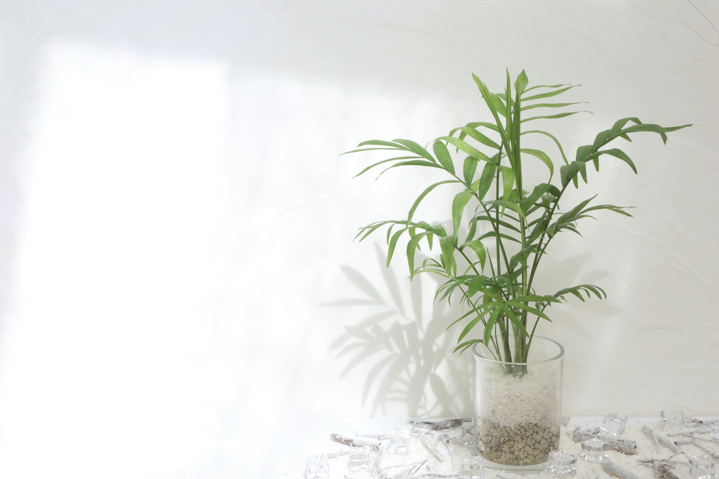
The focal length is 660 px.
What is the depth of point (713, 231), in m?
0.715
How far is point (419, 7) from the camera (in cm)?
68.8
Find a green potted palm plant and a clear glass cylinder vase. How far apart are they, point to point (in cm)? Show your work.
Green potted palm plant: at (504, 255), depth ≈ 60.1 cm
Clear glass cylinder vase: at (518, 403), depth ≈ 60.0 cm
Difference across the image ≈ 13.5 cm
Depth difference = 60.1 − 60.0 = 0.1 cm
Total distance = √(difference across the image² + depth difference²) = √(13.5² + 0.1²) = 13.5 cm
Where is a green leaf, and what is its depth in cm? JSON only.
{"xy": [492, 105], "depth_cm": 55.0}
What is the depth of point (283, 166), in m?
0.706
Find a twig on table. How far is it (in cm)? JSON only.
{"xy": [610, 442], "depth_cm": 67.2}
